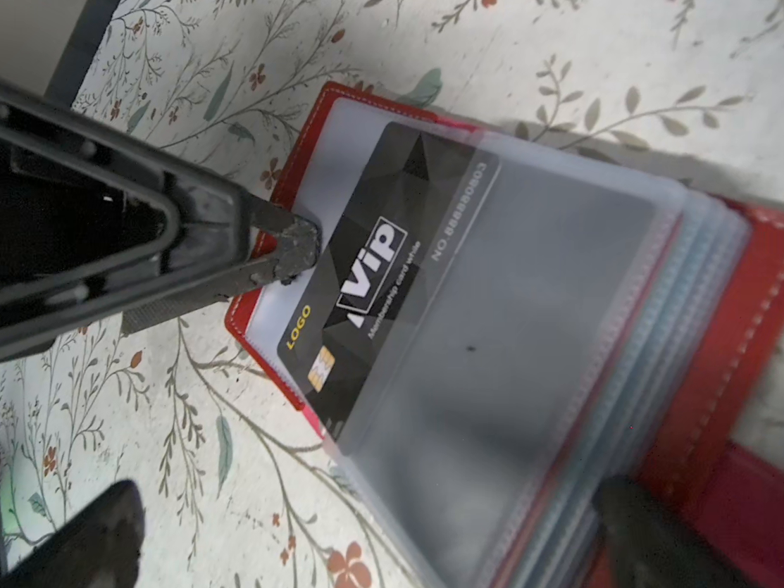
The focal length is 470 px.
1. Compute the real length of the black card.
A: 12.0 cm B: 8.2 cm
B
